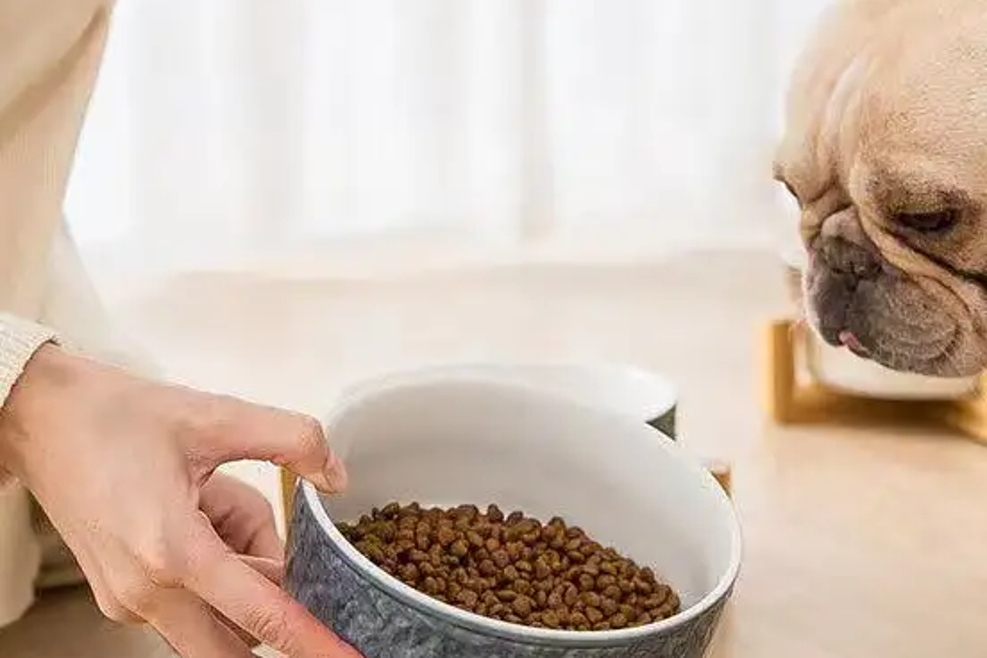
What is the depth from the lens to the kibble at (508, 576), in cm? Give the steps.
Opposite edges: (341, 535), (676, 593)
Actual size across the view ≈ 12.6 cm
Apparent size = √((676 - 341)² + (593 - 535)²) = 340 px
Focal length ≈ 3250 px
Depth = focal length · actual size / apparent size = 3250 · 12.6 / 340 = 120.4 cm
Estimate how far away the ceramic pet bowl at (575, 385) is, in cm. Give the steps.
Opposite edges: (445, 370), (676, 436)
Actual size across the view ≈ 11.2 cm
Apparent size = √((676 - 445)² + (436 - 370)²) = 240 px
Depth = focal length · actual size / apparent size = 3250 · 11.2 / 240 = 151.7 cm
